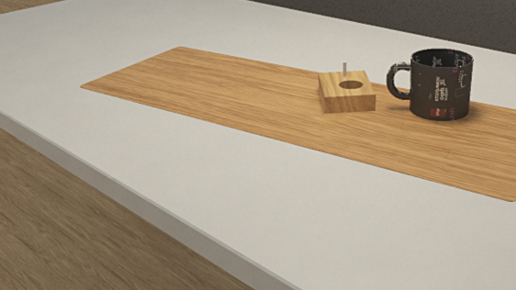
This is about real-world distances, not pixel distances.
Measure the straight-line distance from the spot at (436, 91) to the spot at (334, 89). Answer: Approx. 12.8 cm.
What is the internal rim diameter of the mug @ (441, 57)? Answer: Approx. 7.0 cm.
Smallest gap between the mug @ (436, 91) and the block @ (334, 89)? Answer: Approx. 1.6 cm.
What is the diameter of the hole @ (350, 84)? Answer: Approx. 3.1 cm.
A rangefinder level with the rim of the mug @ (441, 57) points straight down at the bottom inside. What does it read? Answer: Approx. 6.3 cm.
